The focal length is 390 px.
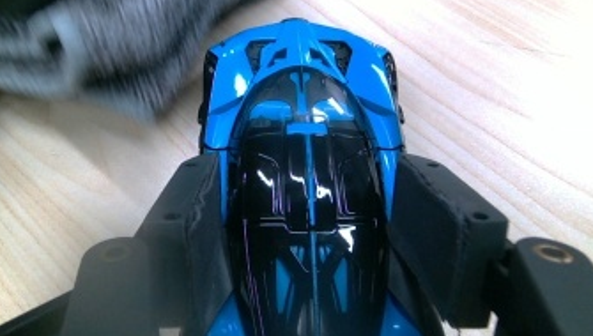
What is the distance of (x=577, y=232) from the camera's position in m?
0.138

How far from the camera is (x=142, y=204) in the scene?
0.131m

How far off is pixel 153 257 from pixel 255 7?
140 mm

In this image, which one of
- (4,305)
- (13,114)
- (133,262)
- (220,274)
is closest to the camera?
(133,262)

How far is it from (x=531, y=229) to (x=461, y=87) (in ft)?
0.200

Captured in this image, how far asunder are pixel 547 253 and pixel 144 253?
0.067 m

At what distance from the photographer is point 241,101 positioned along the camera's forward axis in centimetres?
12.3

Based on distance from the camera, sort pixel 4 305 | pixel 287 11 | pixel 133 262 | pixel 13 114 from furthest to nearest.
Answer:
1. pixel 287 11
2. pixel 13 114
3. pixel 4 305
4. pixel 133 262

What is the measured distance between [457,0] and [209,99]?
0.438ft

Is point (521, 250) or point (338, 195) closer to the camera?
point (521, 250)

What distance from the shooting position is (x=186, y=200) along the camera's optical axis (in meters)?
0.073

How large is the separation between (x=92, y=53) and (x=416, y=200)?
10.6cm

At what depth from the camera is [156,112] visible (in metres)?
0.143

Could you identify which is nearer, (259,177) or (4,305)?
(259,177)

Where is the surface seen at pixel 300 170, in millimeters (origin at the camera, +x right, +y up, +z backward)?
(1, -1, -100)

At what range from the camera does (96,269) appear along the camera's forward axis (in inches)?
2.32

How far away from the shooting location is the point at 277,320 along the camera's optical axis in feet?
0.298

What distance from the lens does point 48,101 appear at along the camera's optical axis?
146mm

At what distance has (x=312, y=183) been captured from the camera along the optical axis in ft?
0.325

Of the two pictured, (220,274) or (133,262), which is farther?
(220,274)

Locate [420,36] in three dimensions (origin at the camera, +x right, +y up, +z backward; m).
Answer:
(0.055, 0.058, -0.172)

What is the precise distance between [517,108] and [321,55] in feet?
0.279

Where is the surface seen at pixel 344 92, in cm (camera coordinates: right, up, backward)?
(1.5, 2.4, -12.5)
